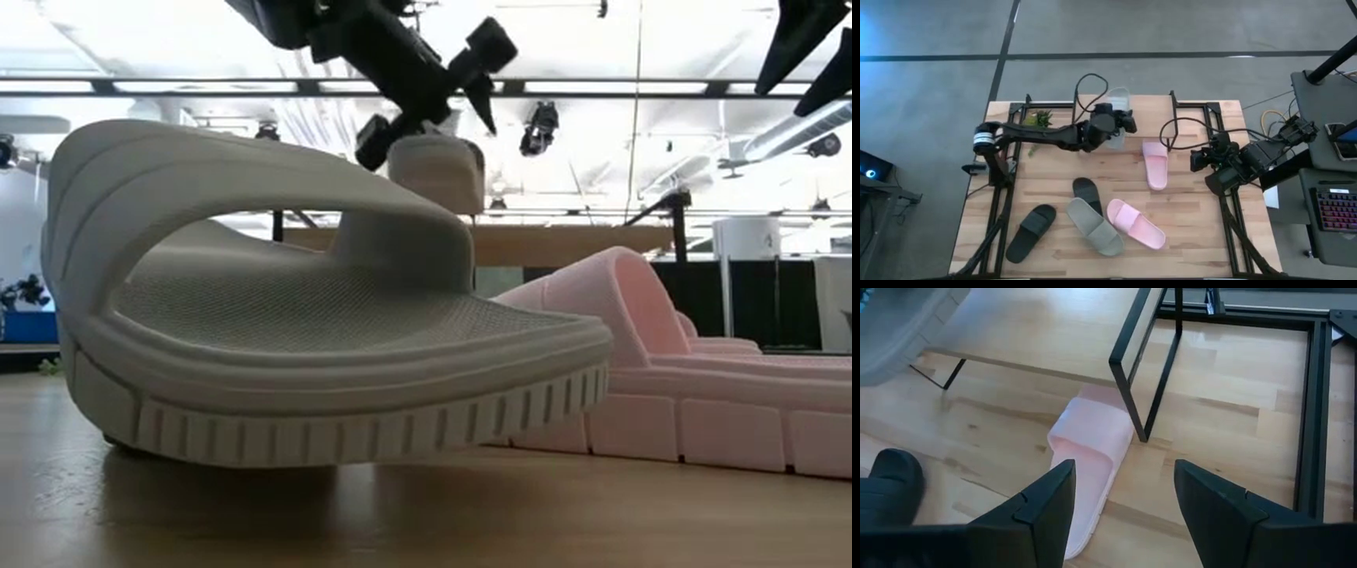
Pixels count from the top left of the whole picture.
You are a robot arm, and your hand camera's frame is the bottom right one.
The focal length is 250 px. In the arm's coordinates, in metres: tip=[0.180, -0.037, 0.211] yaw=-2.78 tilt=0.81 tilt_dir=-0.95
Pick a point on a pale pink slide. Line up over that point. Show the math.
Pale pink slide: pixel (1085, 467)
Going straight down, the gripper lands at: (1163, 515)
Error right in the image ≈ -0.094 m
Error up in the image ≈ 0.060 m
Image right, in the arm's axes = (cos(yaw), sin(yaw)) = (cos(-2.78), sin(-2.78)) = (-0.935, -0.354)
Image up, in the arm's axes = (-sin(yaw), cos(yaw)) = (0.354, -0.935)
Move = error right * image right + error up * image up = -0.094 * (-0.935, -0.354) + 0.060 * (0.354, -0.935) = (0.109, -0.023) m
Target = tip + move = (0.180, -0.037) + (0.109, -0.023) = (0.289, -0.060) m
Distance to move = sqrt(0.109^2 + (-0.023)^2) = 0.111 m
Lined up already (within 0.02 m)? 0.111 >= 0.02, so no
